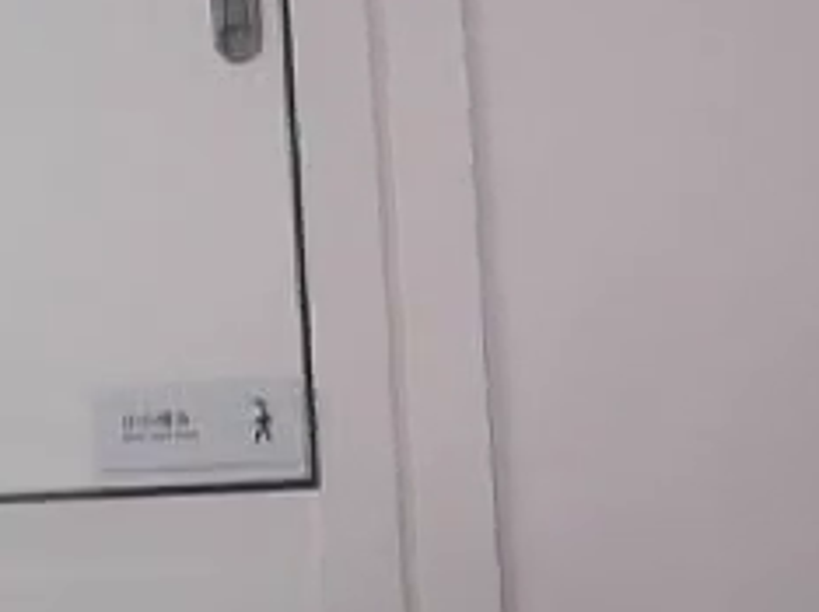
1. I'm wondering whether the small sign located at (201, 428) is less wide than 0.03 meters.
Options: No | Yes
No
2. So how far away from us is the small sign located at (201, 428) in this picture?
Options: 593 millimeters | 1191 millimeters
1191 millimeters
